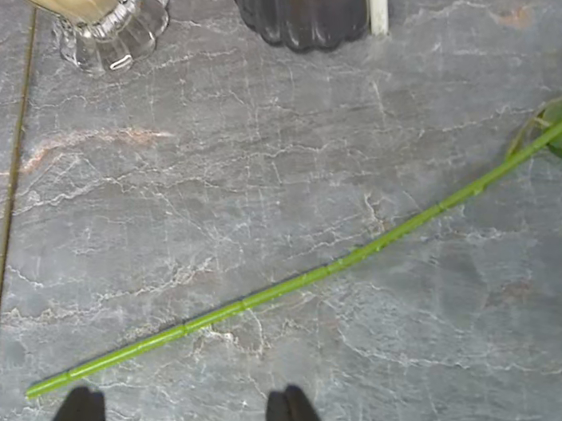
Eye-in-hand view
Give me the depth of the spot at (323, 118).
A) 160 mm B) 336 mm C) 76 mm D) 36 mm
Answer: B
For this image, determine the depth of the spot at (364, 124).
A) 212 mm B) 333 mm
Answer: B
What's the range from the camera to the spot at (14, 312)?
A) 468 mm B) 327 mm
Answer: B
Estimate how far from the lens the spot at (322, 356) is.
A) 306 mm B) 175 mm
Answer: A
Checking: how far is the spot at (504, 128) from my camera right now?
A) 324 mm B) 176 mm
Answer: A
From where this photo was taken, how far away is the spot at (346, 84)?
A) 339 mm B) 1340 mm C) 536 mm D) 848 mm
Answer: A
